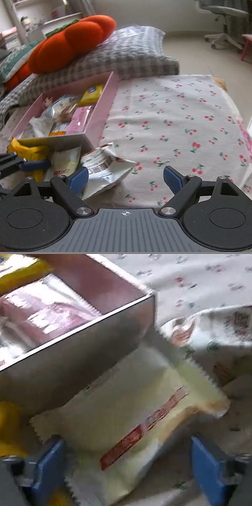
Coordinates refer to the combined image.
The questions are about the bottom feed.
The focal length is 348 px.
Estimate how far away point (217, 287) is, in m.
0.281
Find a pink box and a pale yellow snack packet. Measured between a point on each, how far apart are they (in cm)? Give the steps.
Pink box: at (122, 342), depth ≈ 19.9 cm
Pale yellow snack packet: at (141, 417), depth ≈ 16.9 cm
Difference in the image plane ≈ 3.9 cm
Depth difference = 19.9 − 16.9 = 3.0 cm
Straight-line distance = √(difference in the image plane² + depth difference²) = √(3.9² + 3.0²) = 4.9 cm
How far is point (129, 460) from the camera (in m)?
0.163
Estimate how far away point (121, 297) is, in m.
0.220
